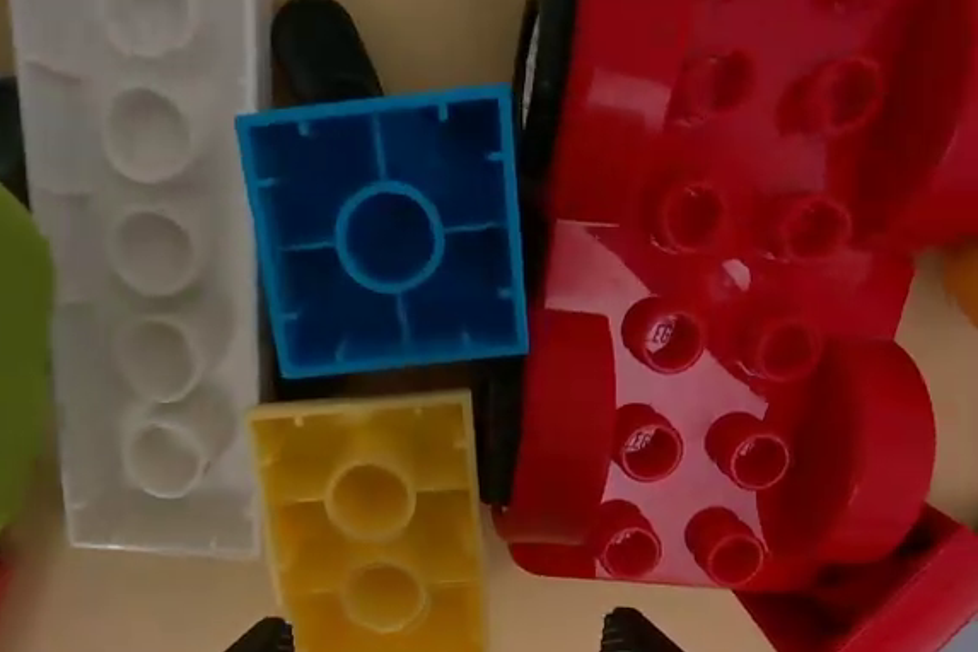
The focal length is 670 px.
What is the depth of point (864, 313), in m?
0.093
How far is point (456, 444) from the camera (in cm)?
9.4
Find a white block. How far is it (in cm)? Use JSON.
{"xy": [108, 504], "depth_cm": 11.1}
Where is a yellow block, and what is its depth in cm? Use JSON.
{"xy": [384, 543], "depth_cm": 9.9}
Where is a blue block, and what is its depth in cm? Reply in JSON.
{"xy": [475, 326], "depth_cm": 8.9}
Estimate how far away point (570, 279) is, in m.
0.091
